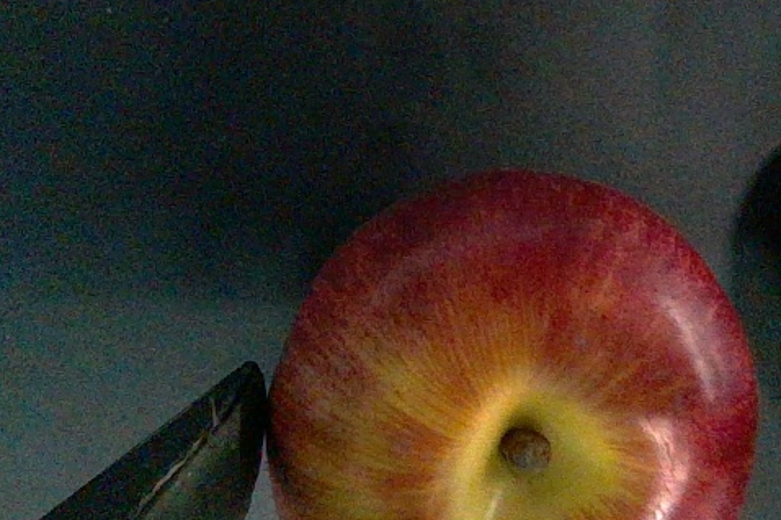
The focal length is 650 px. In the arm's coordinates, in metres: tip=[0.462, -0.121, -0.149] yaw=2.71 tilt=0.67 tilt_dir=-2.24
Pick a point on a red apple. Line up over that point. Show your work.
Red apple: at (512, 403)
Spot straight below the gripper: (529, 390)
Gap right in the picture ≈ -0.005 m
Gap up in the picture ≈ 0.000 m
Picture right, in the arm's axes = (cos(yaw), sin(yaw)) = (cos(2.71), sin(2.71)) = (-0.908, 0.418)
Picture up, in the arm's axes = (-sin(yaw), cos(yaw)) = (-0.418, -0.908)
Move = gap right × picture right + gap up × picture up = -0.005 × (-0.908, 0.418) + 0.000 × (-0.418, -0.908) = (0.005, -0.002) m
Target = tip + move = (0.462, -0.121) + (0.005, -0.002) = (0.467, -0.123) m
Length of the move = √(0.005² + (-0.002)²) = 0.005 m
Lined up to begin with (within 0.02 m)? 0.005 < 0.02, so yes
